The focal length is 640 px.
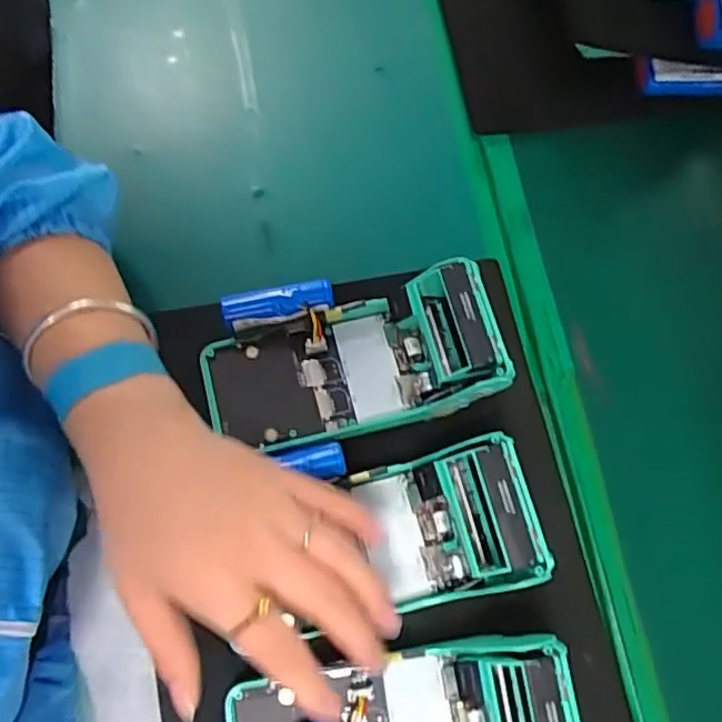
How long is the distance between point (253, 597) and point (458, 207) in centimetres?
40.6

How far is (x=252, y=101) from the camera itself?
1.773 ft

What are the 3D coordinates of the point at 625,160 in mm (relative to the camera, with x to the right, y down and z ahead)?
(190, -144, 460)

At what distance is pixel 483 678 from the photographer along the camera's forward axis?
0.31 meters

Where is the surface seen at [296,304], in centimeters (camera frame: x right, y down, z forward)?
(-3.9, -3.3, 38.0)

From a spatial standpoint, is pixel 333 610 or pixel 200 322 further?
pixel 200 322

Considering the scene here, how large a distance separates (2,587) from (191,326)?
176 mm

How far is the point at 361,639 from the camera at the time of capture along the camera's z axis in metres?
0.29

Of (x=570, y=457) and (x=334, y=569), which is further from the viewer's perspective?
(x=570, y=457)

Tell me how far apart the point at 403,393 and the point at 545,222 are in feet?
0.66

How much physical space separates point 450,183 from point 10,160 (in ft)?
1.18

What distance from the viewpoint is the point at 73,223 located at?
0.34 metres

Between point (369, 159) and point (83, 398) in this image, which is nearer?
point (83, 398)

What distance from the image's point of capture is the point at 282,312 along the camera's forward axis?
0.38m

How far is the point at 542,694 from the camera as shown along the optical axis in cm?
29.3

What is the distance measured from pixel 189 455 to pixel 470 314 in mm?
162

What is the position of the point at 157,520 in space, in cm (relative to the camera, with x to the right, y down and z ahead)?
(-9.3, 7.3, 29.1)

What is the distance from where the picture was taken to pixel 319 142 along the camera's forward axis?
56.1cm

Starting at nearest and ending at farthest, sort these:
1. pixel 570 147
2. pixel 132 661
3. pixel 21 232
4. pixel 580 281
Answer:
1. pixel 21 232
2. pixel 132 661
3. pixel 570 147
4. pixel 580 281

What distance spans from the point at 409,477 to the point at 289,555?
0.366 ft

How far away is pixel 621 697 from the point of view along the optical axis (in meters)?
0.36

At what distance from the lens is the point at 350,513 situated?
1.009 feet

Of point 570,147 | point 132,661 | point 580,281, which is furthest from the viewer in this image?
point 580,281
